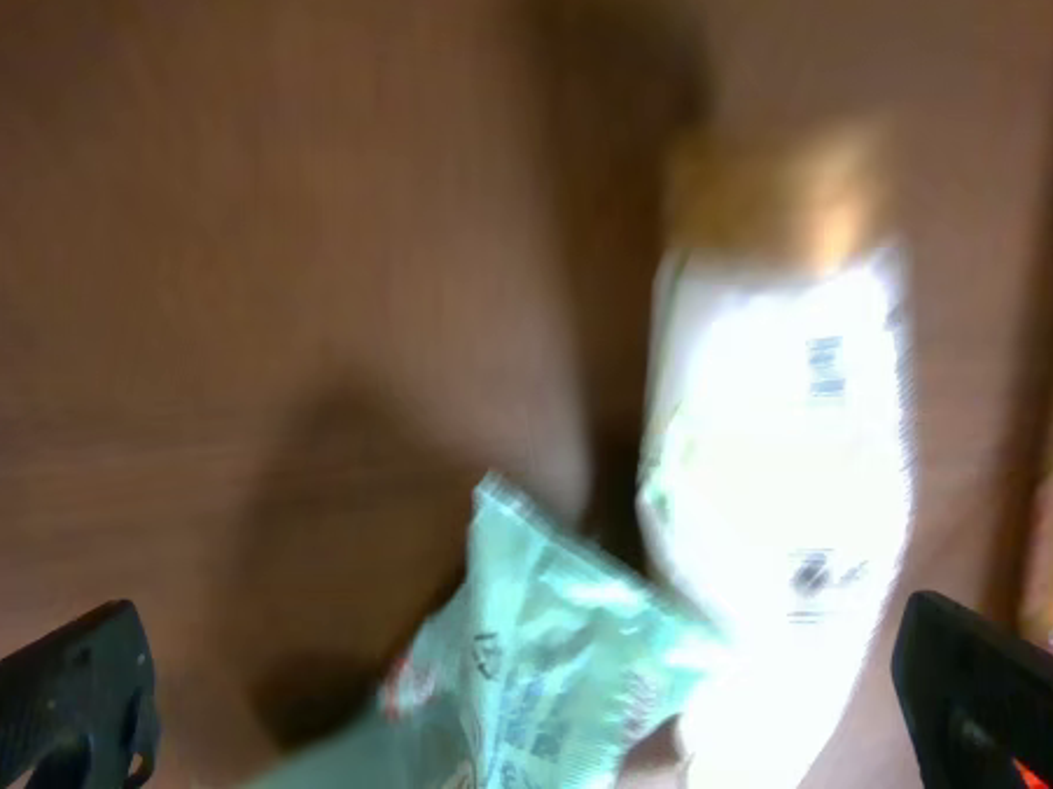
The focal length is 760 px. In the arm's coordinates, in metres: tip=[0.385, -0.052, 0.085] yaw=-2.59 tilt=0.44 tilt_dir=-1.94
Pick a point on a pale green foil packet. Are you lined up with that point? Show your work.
Pale green foil packet: at (559, 659)
Going straight down, the gripper lands at: (381, 435)
Offset right in the picture ≈ 0.029 m
Offset up in the picture ≈ -0.040 m
Picture right, in the arm's axes = (cos(yaw), sin(yaw)) = (cos(-2.59), sin(-2.59)) = (-0.852, -0.524)
Picture up, in the arm's axes = (-sin(yaw), cos(yaw)) = (0.524, -0.852)
Move = offset right · picture right + offset up · picture up = 0.029 · (-0.852, -0.524) + (-0.040) · (0.524, -0.852) = (-0.046, 0.019) m
Target = tip + move = (0.385, -0.052) + (-0.046, 0.019) = (0.339, -0.033) m
Length of the move = √((-0.046)² + 0.019²) = 0.050 m
Lined up (within 0.02 m)? 0.050 ≥ 0.02, so no
